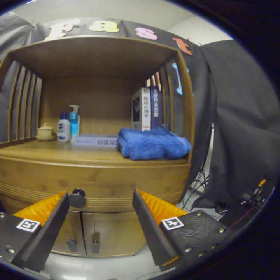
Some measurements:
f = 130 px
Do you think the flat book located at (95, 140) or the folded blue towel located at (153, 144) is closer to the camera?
the folded blue towel
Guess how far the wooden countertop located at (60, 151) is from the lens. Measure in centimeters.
29.3 cm
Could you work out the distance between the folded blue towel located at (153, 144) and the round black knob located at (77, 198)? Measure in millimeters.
210 mm
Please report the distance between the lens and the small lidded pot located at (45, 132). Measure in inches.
16.7 in
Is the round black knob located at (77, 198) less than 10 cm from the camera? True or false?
false
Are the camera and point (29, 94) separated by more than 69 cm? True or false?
false
